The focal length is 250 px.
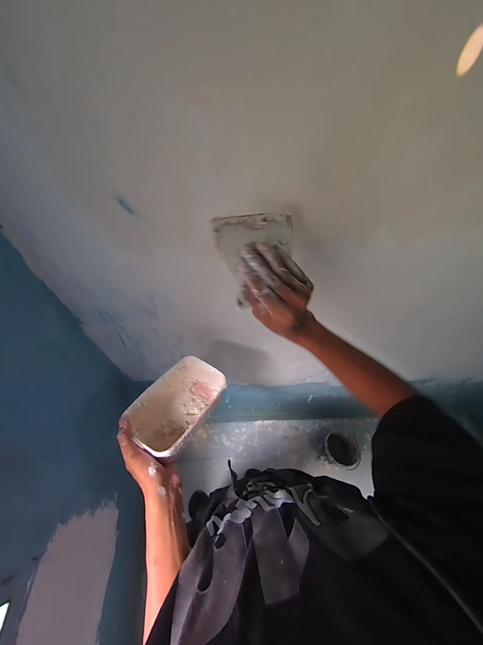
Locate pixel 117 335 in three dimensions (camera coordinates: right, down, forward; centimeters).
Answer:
(-31.0, 3.3, 63.1)

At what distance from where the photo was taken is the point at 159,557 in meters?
0.35

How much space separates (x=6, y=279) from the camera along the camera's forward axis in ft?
1.26

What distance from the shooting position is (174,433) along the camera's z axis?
1.593 feet

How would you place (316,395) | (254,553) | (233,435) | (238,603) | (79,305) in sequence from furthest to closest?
(233,435), (316,395), (79,305), (254,553), (238,603)

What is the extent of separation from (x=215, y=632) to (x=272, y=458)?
1322mm

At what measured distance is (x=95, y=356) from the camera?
2.165 ft

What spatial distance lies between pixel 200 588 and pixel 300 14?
2.350ft

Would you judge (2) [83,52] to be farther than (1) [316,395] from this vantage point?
No

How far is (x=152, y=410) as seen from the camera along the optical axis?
1.666 ft

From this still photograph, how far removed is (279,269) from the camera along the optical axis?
0.32 metres

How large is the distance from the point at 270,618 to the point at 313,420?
4.983 feet

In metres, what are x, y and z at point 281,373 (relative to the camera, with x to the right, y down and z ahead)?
(0.153, 0.195, 0.964)

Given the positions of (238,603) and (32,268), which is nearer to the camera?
(238,603)

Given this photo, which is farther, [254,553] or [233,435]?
[233,435]

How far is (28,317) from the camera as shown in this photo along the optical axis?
0.43 metres

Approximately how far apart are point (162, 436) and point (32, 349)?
27.8cm

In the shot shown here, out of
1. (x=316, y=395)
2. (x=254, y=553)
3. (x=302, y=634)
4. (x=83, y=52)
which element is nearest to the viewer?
(x=302, y=634)

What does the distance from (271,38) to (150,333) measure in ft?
1.91

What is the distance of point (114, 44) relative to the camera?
0.36 metres

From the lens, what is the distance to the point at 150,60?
1.266ft

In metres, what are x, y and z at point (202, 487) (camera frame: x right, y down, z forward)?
(-0.217, 0.911, 1.395)

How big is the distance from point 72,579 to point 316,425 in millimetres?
1349
